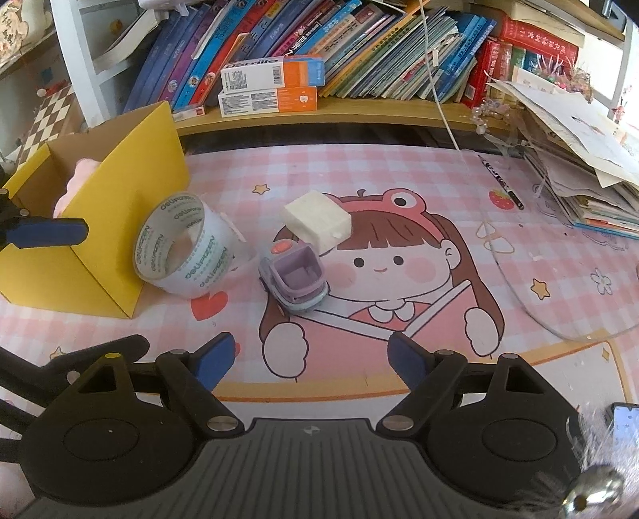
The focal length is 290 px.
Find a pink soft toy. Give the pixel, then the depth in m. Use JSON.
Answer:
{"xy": [77, 182], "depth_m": 0.276}

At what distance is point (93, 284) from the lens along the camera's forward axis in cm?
19.4

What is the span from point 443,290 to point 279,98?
0.338 m

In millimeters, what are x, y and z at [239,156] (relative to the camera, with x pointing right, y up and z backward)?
(-100, 156, -398)

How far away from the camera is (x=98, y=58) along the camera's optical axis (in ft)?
0.964

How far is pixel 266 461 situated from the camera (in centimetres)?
4.3

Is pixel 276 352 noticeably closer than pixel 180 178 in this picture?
Yes

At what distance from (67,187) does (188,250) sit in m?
0.208

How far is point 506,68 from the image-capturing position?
0.361m

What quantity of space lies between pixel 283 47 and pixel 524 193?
0.412 m

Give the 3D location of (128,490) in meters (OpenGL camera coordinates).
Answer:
(-0.029, -0.036, -0.031)

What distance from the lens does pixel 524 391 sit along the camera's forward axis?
2.53 inches

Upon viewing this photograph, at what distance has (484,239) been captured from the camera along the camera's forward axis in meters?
0.280

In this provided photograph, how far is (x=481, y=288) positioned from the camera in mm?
242

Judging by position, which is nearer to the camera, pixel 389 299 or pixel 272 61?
pixel 389 299

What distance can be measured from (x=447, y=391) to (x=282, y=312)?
0.178 meters

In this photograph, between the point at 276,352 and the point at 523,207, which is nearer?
the point at 276,352

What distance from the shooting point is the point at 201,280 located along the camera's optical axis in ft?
0.737
